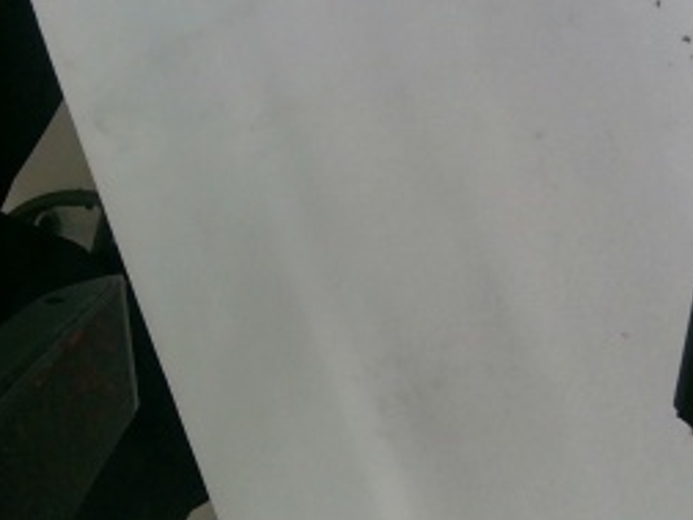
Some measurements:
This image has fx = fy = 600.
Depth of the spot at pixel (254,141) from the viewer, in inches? Somewhere near 7.6 in.
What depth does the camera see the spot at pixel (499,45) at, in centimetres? Maybe 18.2 cm.
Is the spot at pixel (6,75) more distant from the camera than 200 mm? Yes.
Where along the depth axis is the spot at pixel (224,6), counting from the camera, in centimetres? It's about 19.1 cm away.
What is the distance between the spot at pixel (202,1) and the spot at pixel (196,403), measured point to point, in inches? They're about 5.1 in apart.
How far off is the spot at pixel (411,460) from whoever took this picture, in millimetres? It's about 190 mm away.
